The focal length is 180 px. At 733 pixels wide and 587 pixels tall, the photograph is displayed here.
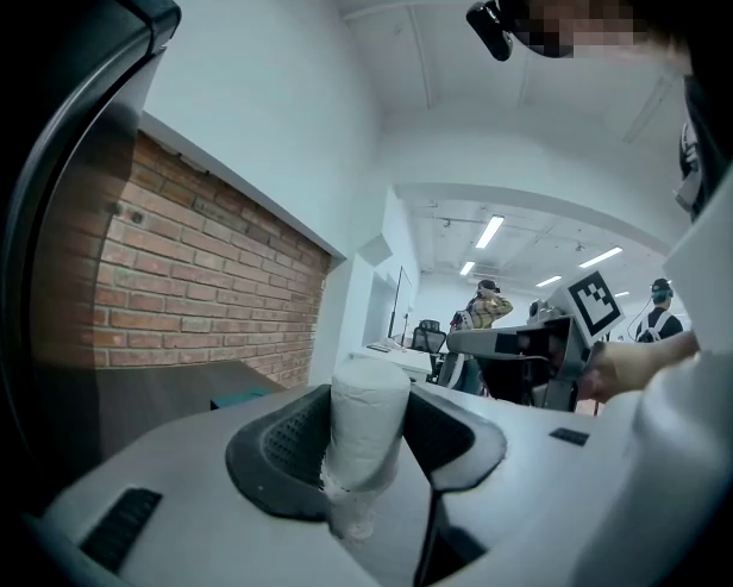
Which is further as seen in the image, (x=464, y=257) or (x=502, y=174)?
(x=464, y=257)

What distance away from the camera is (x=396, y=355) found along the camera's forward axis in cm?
147.5

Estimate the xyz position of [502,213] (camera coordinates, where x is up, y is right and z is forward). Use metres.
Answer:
(1.372, 2.323, 2.496)

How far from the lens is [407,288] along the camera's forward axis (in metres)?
2.729

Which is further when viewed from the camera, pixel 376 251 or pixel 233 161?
pixel 376 251

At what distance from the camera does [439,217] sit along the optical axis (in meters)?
3.039

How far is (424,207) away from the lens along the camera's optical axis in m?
2.886

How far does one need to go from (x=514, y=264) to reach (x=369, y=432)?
231.16 inches

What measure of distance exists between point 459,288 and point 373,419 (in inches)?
212.05

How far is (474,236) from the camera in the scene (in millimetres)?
3451

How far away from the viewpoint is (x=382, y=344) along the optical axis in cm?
183.9

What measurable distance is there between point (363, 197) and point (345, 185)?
0.227 meters

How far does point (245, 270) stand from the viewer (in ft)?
2.233

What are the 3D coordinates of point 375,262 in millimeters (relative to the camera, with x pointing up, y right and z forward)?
(267, 77, 1526)

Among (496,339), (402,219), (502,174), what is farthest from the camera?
(402,219)

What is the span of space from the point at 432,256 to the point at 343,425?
5313mm

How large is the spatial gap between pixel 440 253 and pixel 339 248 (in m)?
4.189

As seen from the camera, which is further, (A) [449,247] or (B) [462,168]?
(A) [449,247]

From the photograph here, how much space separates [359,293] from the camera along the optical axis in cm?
136.9

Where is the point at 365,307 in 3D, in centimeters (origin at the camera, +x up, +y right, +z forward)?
(-12.1, -0.5, 151.5)

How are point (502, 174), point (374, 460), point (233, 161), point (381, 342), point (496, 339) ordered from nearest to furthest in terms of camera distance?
point (374, 460)
point (496, 339)
point (233, 161)
point (502, 174)
point (381, 342)

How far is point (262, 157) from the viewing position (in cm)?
50.8

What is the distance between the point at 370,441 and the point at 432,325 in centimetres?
264.6
